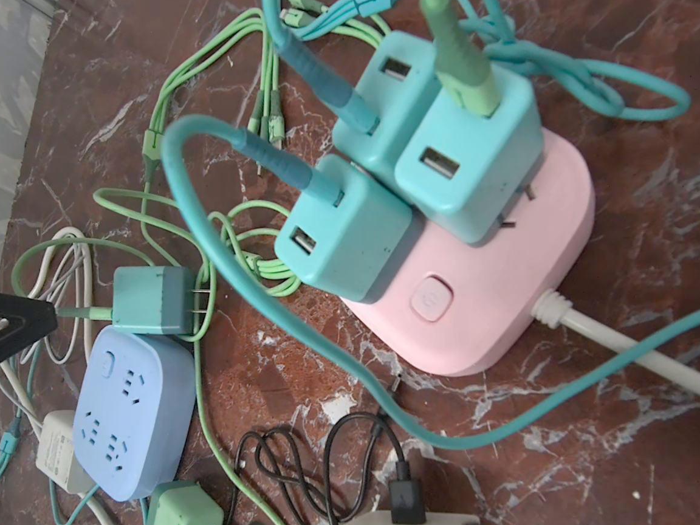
The vertical direction in the picture that takes the light blue socket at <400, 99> to the plug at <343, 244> is down.
Compared with the plug, the pink rounded power strip sits to the right in the photo.
To get to the spot where the light blue socket at <400, 99> is, the pink rounded power strip at <452, 310> should go, by the camera's axes, 0.02 m to the left, 0.06 m up and 0.03 m back.
